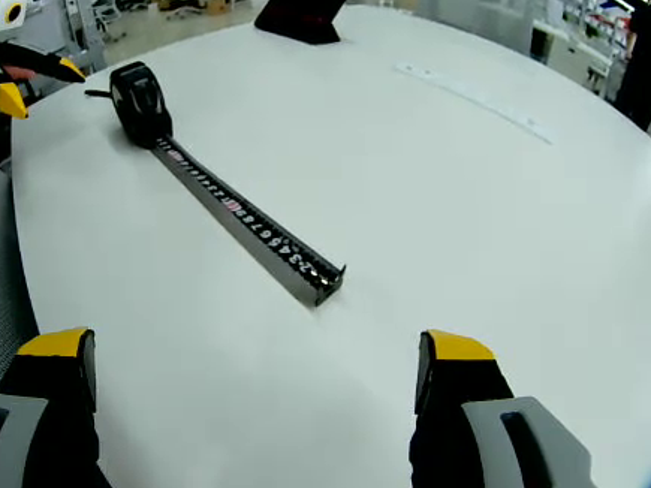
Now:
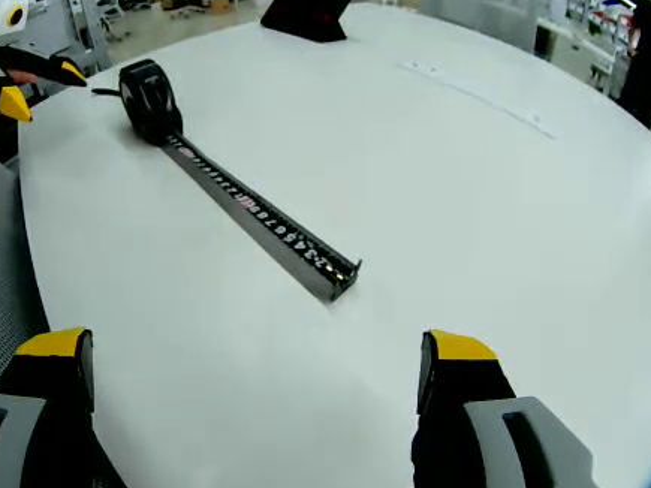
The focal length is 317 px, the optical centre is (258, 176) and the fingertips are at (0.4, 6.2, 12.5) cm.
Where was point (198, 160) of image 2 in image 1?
[186, 164]
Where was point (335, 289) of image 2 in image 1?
[319, 294]
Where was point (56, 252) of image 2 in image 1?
[51, 251]
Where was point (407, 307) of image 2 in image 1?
[395, 311]
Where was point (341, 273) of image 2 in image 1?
[326, 278]
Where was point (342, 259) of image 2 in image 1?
[327, 264]
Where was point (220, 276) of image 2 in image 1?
[206, 279]
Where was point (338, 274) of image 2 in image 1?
[323, 279]
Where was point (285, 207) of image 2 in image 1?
[270, 211]
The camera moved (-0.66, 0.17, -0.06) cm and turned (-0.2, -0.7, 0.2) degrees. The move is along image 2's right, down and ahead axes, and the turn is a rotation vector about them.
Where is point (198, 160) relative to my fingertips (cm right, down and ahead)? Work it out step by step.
In image 1: (186, 164)
Lens distortion: small
Corrected for the turn = (186, 164) rotated by (0.2, 0.7, -0.2) degrees = (190, 163)
Disparity in x = 190 − 198 = -8 px, too small to triangulate
Depth ≈ 30.2 cm
Right of the camera = (x − centre x) × depth / focal length = (198 − 258) × 30.2 / 317 = -5.7 cm
Down from the camera = (y − centre y) × depth / focal length = (160 − 176) × 30.2 / 317 = -1.5 cm
From the fingertips = (right, down, depth) − fingertips = (-5.7, -1.5, 30.2) − (0.4, 6.2, 12.5) = (-6.1, -7.7, 17.7) cm
Is that point where the fingertips would close? no
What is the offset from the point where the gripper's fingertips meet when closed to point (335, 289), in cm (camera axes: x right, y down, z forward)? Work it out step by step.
In image 1: (319, 294)
Lens distortion: too large to triangulate
Depth ≈ 18.2 cm
Right of the camera ≈ 4.8 cm
Down from the camera ≈ 6.9 cm
From the fingertips = (right, down, depth) − fingertips = (4.8, 6.9, 18.2) − (0.4, 6.2, 12.5) = (4.4, 0.7, 5.7) cm
Is that point where the fingertips would close? no
